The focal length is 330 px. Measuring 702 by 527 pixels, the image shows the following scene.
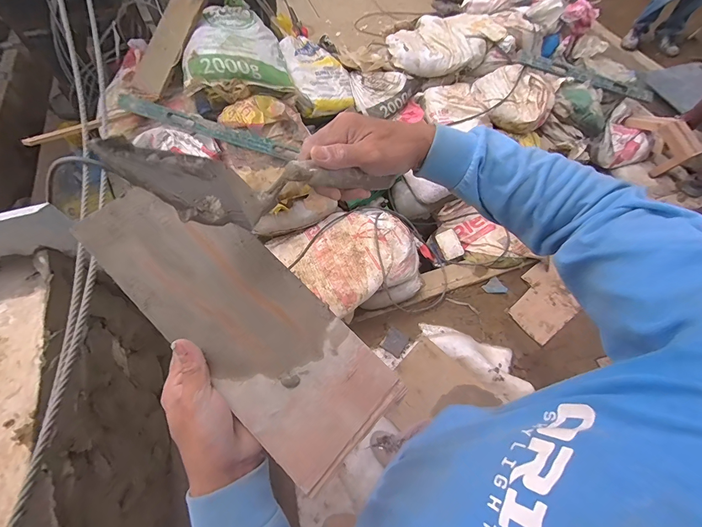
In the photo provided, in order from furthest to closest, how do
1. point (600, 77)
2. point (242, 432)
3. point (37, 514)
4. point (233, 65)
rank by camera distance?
1. point (600, 77)
2. point (233, 65)
3. point (37, 514)
4. point (242, 432)

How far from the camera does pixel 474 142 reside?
335mm

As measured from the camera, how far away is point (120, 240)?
12.92 inches

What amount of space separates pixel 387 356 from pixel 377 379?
123.0 centimetres

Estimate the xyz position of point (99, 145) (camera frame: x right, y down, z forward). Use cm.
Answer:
(-16.7, -7.8, 21.7)

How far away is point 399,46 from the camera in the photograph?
170.9 centimetres

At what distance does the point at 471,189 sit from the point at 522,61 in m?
1.976

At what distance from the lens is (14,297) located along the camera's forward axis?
61.9 centimetres

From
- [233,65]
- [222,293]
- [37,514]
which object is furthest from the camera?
[233,65]

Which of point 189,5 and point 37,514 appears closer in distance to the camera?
point 37,514

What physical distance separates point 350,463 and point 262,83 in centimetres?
160.5

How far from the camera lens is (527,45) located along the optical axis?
5.860 feet

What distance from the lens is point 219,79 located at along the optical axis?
1345 millimetres

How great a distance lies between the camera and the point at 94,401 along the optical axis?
64.0 cm

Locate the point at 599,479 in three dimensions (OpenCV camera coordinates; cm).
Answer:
(14.7, 12.8, 19.4)

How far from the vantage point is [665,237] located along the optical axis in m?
0.268

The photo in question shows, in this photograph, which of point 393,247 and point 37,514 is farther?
point 393,247

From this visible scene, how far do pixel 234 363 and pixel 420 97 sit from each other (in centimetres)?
182.3

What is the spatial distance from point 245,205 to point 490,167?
248mm

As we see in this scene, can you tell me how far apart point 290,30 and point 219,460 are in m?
2.073

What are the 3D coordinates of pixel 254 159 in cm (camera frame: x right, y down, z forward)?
(-39.7, -42.9, 134.5)

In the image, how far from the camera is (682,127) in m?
1.928

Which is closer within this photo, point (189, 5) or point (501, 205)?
point (501, 205)
